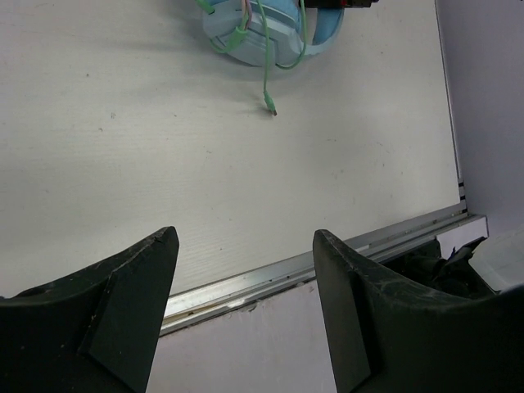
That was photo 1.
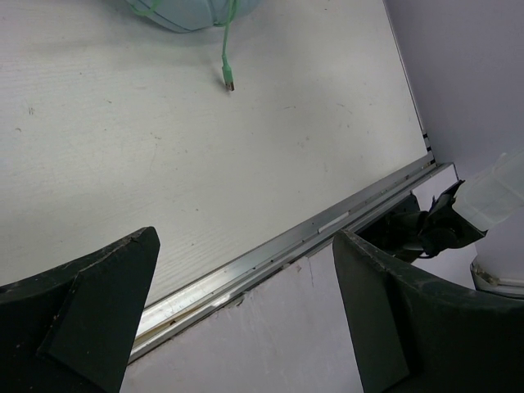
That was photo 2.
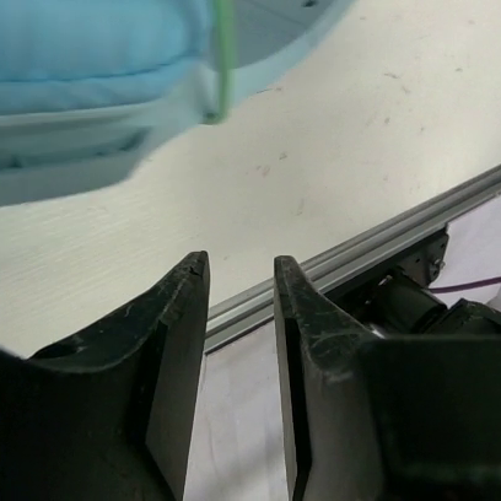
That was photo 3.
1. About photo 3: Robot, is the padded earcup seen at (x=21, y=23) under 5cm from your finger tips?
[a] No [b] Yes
a
